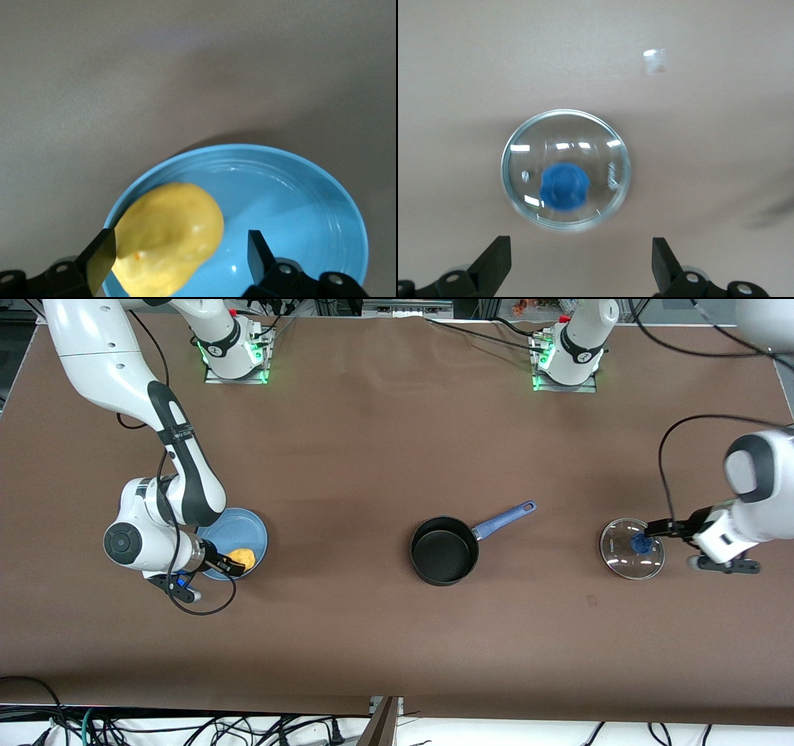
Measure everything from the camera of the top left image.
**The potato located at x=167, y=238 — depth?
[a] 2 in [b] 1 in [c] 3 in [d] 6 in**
d

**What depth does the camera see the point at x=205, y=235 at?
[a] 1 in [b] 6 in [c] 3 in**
b

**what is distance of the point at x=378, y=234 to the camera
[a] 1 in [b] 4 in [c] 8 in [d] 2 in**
c

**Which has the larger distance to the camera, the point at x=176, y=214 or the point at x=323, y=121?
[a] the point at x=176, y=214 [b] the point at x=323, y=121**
b

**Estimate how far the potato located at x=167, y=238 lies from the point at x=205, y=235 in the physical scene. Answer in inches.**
1 in.

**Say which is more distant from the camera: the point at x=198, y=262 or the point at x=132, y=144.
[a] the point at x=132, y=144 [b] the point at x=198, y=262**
a

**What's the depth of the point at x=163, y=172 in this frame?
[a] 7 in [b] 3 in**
a

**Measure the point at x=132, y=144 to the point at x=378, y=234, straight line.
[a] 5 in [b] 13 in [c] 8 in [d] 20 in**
c

